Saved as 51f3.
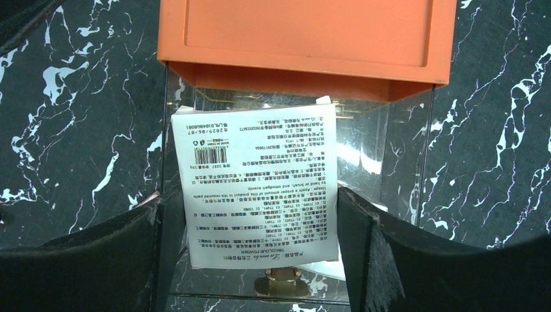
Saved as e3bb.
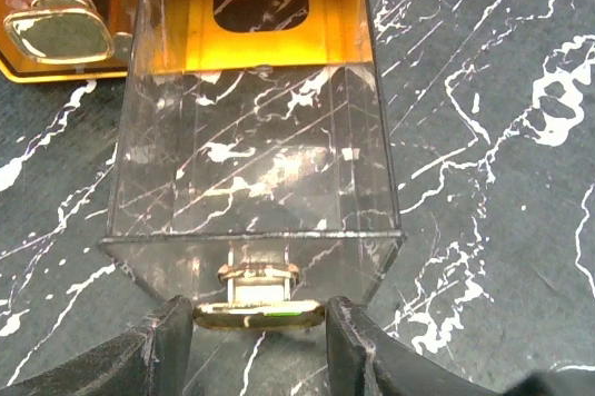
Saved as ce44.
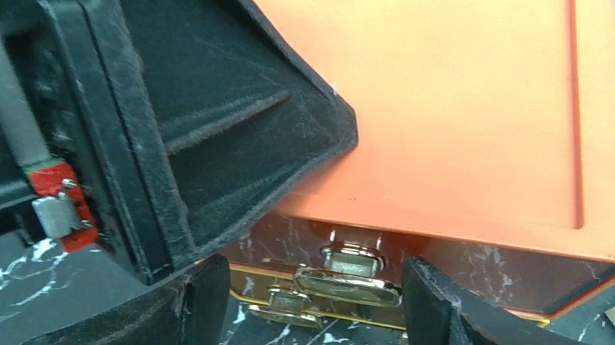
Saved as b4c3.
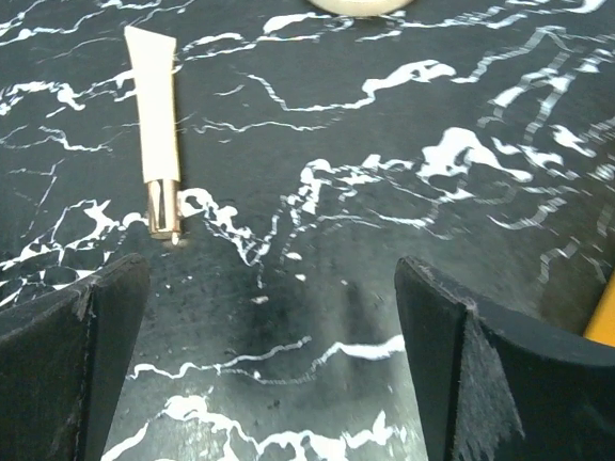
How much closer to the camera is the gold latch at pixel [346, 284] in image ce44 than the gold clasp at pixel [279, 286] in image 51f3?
4.2 cm

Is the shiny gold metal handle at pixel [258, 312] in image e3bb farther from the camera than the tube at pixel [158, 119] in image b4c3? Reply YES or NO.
NO

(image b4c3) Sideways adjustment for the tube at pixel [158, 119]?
6.5 cm to the left

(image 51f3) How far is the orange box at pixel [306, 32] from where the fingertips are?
about 9.1 cm

